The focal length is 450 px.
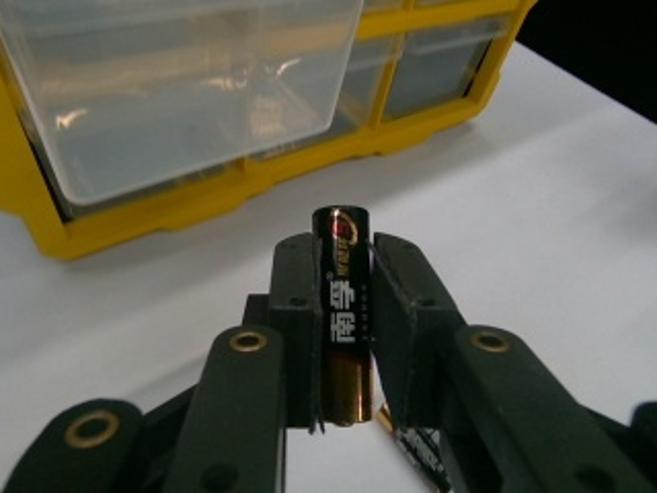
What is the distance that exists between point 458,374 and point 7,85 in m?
0.21

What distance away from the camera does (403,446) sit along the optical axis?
0.23 metres

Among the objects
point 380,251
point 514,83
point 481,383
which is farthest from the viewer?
point 514,83

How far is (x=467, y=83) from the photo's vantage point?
0.41 meters

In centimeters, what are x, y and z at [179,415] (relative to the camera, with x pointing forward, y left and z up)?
(6.6, 2.2, -2.6)

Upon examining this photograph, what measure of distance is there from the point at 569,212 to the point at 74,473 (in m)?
0.41

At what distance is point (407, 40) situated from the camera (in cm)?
30.9

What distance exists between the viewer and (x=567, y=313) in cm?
31.6

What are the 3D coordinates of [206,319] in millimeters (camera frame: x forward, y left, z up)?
(262, 73, -43)

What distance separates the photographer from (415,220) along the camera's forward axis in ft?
1.14

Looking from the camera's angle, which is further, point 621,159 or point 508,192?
point 621,159

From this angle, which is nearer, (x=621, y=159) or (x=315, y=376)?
(x=315, y=376)

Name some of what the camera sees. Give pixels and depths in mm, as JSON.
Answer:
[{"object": "battery", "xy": [345, 317], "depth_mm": 94}]

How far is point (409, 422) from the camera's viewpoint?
0.262ft

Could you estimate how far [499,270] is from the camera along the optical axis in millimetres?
330

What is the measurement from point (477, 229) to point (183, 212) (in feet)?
0.72

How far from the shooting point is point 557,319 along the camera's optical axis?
31.1cm

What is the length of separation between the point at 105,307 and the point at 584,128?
0.48 meters
